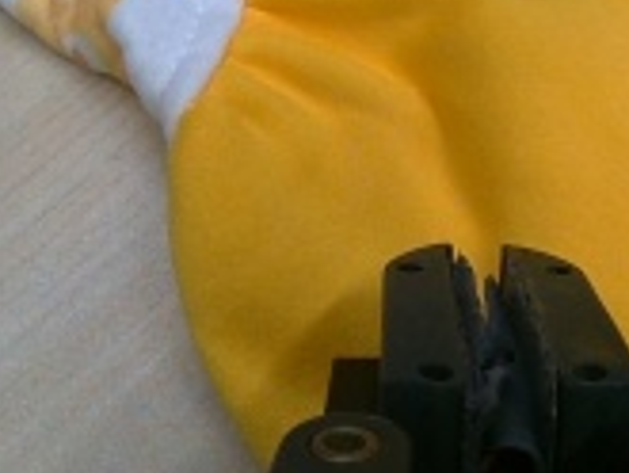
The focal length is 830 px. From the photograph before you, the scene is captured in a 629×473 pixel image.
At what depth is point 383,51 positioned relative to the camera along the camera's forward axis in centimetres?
12.1

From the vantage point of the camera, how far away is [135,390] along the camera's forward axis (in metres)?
0.112

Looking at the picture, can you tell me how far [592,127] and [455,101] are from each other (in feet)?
0.062

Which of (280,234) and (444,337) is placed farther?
(280,234)

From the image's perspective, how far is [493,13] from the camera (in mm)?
116

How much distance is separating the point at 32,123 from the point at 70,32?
0.015m

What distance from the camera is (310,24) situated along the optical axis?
0.123 meters

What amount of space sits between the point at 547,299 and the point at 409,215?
0.025m

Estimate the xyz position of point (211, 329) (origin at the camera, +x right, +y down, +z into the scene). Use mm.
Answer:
(-12, 11, 99)

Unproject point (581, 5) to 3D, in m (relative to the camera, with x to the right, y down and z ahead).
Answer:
(0.040, -0.034, 0.121)

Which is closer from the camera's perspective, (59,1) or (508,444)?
(508,444)

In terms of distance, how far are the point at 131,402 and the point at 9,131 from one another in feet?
0.152

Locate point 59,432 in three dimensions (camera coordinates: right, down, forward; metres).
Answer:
(-0.033, 0.026, 0.110)

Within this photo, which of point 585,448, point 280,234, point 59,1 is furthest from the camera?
point 59,1

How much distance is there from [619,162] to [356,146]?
35 millimetres

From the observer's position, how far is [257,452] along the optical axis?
95 mm

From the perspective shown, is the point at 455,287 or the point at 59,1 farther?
the point at 59,1

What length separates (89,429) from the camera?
11.0 cm

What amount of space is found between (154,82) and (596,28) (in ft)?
0.205

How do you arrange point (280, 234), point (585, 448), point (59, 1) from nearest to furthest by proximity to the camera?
point (585, 448)
point (280, 234)
point (59, 1)

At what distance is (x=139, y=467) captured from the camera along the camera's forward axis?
0.108 meters

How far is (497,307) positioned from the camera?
0.095 metres

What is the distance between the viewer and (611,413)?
0.071 m
